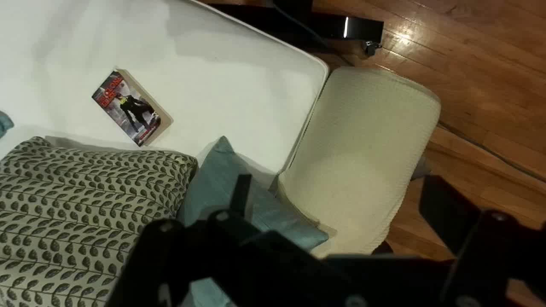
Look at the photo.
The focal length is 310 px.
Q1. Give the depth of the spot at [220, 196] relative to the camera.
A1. 70.4 centimetres.

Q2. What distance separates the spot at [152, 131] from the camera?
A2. I'd estimate 80.1 centimetres.

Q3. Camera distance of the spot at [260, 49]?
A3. Around 76.9 centimetres.

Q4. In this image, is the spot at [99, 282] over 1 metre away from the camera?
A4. No.

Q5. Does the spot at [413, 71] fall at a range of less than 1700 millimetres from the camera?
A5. Yes.

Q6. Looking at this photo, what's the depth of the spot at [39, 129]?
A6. The depth is 84.7 centimetres.

